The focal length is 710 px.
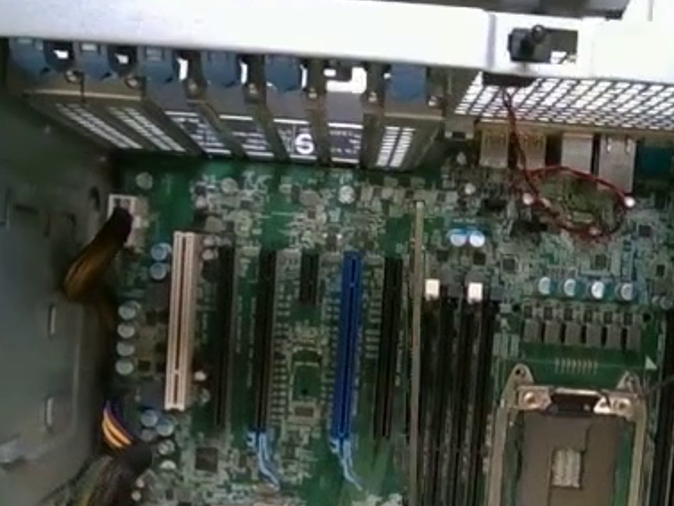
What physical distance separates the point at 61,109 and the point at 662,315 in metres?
0.292

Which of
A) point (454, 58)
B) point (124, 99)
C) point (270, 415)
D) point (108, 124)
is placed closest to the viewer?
point (454, 58)

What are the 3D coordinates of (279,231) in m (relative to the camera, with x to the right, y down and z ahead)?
(-0.028, -0.010, 0.356)

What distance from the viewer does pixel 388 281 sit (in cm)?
34.6

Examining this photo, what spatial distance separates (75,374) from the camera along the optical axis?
1.064 ft

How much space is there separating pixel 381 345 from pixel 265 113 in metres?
0.135

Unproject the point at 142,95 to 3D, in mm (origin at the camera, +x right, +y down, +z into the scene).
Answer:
(-67, -53, 248)

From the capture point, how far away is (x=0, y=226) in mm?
254

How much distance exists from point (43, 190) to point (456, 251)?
0.191 meters

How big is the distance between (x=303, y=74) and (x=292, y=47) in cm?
3.4

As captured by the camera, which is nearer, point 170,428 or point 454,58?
point 454,58

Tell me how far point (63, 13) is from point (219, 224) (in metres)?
0.159

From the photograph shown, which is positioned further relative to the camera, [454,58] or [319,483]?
[319,483]

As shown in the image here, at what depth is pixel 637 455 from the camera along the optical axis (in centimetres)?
34.9

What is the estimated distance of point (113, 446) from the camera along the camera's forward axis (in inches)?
12.35

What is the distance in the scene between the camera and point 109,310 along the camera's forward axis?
35.2cm

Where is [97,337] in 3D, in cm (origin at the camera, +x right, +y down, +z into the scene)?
(-11.9, 4.2, 34.9)

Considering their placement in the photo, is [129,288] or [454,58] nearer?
[454,58]

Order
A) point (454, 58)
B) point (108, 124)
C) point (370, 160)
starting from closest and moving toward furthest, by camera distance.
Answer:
point (454, 58) < point (108, 124) < point (370, 160)

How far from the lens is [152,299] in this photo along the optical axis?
355 millimetres

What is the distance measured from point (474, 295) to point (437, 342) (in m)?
0.032

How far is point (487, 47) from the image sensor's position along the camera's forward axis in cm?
20.6

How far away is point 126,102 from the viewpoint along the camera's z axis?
10.03 inches
